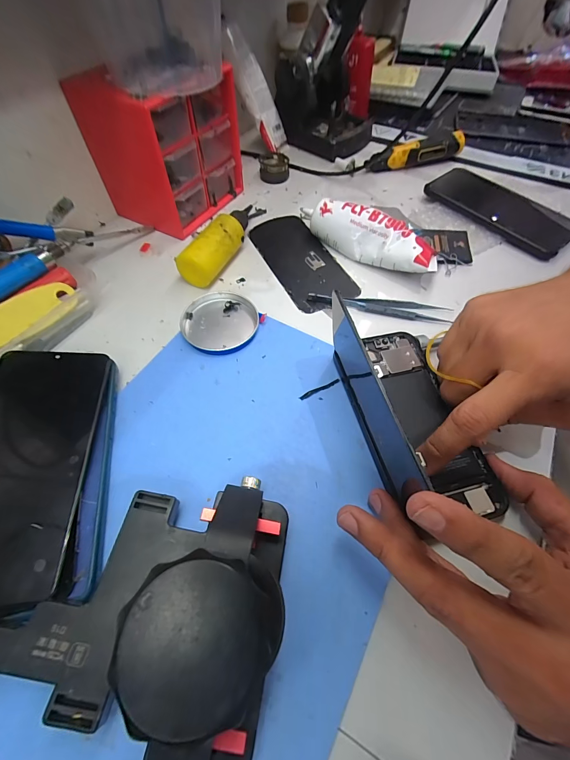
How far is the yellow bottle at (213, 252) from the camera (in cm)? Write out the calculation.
Edges: (252, 206), (182, 278)
True size across the view ~ 10.4 cm
Apparent size = sqrt((252 - 182)**2 + (278 - 206)**2) = 100 px
Focal length ~ 320 px
Distance = focal length * true size / apparent size = 320 * 10.4 / 100 = 33.3 cm
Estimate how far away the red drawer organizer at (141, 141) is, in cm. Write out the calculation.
Edges: (61, 90), (235, 90)
True size across the view ~ 18.7 cm
Apparent size = 235 - 61 = 174 px
Distance = focal length * true size / apparent size = 320 * 18.7 / 174 = 34.4 cm
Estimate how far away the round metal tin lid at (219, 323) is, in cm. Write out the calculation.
Edges: (179, 323), (259, 323)
True size across the view ~ 7.0 cm
Apparent size = 259 - 179 = 80 px
Distance = focal length * true size / apparent size = 320 * 7.0 / 80 = 28.0 cm
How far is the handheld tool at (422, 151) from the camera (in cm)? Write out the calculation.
Edges: (367, 166), (465, 142)
True size across the view ~ 13.9 cm
Apparent size = sqrt((465 - 367)**2 + (166 - 142)**2) = 101 px
Distance = focal length * true size / apparent size = 320 * 13.9 / 101 = 44.0 cm
